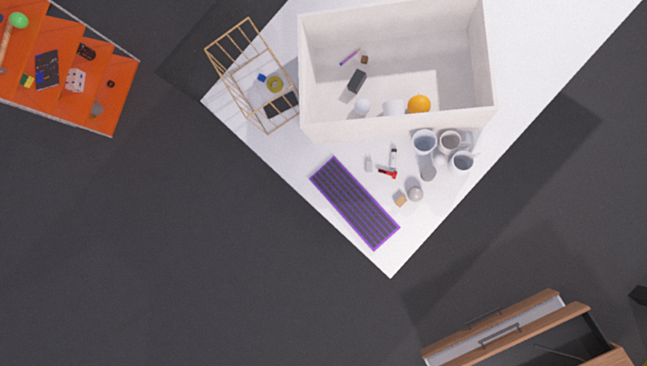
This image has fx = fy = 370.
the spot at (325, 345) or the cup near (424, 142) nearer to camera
cup near (424, 142)
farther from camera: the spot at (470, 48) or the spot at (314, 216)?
spot at (314, 216)
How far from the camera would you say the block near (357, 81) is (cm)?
135
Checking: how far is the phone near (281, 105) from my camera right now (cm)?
144
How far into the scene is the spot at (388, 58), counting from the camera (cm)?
138
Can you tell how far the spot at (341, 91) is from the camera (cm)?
140
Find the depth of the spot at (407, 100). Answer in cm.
134
